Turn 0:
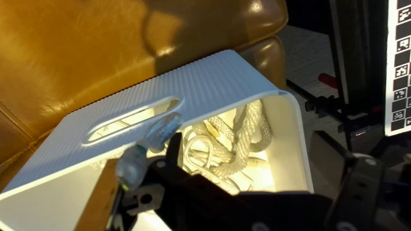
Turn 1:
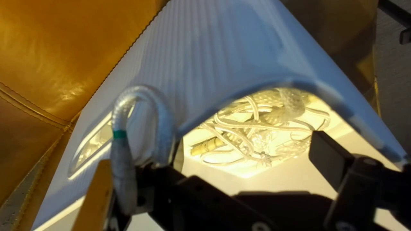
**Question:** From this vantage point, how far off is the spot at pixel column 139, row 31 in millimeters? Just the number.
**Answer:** 243

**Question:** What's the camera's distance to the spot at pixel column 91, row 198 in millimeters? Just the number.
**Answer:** 91

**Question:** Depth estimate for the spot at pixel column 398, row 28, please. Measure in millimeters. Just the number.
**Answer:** 1077

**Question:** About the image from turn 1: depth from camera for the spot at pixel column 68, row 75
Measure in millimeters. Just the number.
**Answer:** 273

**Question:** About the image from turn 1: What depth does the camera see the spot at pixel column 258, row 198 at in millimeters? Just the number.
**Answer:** 92

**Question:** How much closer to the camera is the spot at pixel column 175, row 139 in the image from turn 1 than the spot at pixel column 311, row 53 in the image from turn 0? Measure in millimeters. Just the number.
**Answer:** 1043

